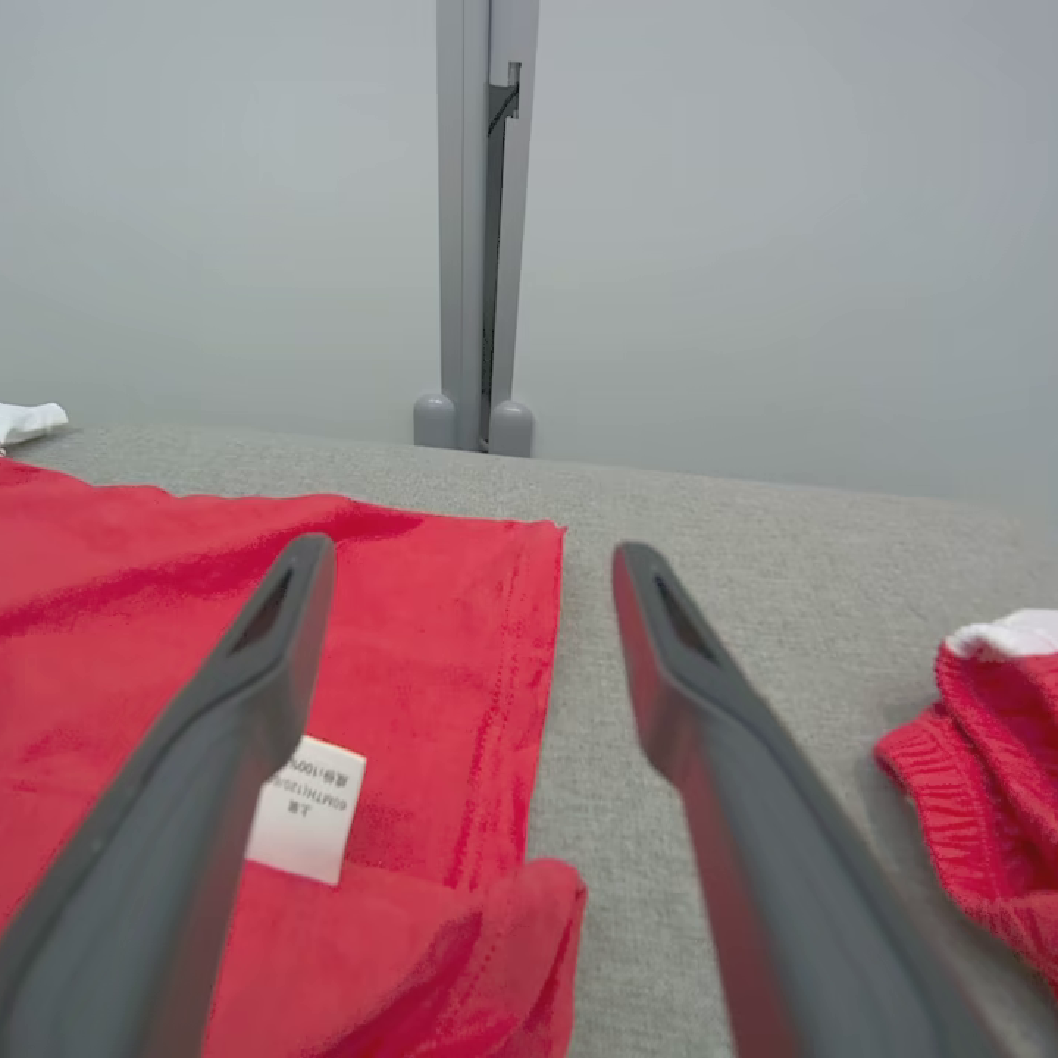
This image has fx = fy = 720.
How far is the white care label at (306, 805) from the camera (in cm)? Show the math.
True size ≈ 3.1 cm
Opposite edges: (289, 872), (323, 742)
Size in pixels = √((323 − 289)² + (872 − 742)²) = 134 px
Distance = focal length × true size / size in pixels = 720 × 3.1 / 134 = 16.7 cm
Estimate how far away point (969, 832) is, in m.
0.171
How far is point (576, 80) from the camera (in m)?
0.487
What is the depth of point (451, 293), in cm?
59.5
